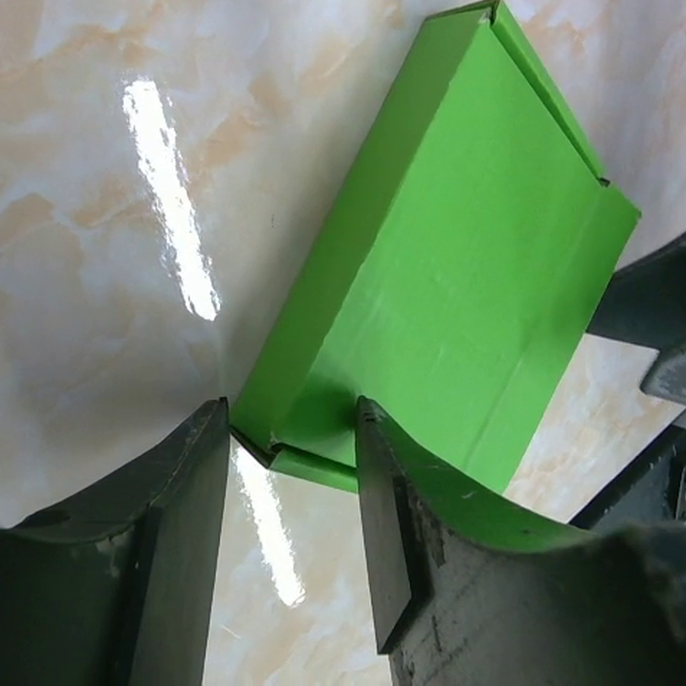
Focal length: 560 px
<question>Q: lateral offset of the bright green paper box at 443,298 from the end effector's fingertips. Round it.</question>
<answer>Should be 4 centimetres to the right.</answer>
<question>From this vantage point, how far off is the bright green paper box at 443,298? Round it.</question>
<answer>It's 16 centimetres away.</answer>
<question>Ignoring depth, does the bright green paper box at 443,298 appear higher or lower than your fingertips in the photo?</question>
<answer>In the photo, the bright green paper box at 443,298 appears higher than the fingertips.</answer>
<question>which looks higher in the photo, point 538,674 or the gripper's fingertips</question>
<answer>In the photo, the gripper's fingertips appear higher than point 538,674.</answer>
